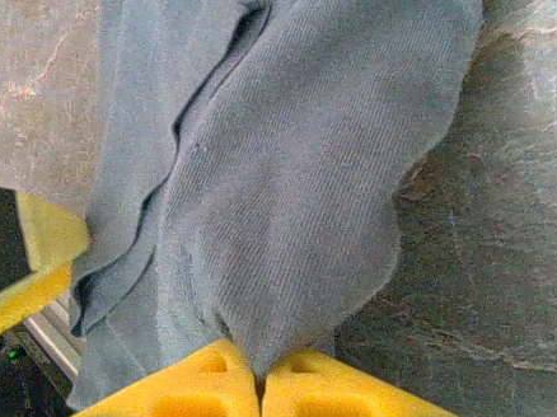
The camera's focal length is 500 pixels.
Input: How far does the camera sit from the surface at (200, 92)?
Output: 16.6 cm
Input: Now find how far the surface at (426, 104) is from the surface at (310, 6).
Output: 3.4 cm
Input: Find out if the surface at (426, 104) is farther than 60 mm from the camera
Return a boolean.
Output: true
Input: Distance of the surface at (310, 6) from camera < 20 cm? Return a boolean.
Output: true
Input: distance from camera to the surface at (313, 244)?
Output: 9.1 cm
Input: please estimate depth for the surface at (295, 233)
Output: 9.2 cm
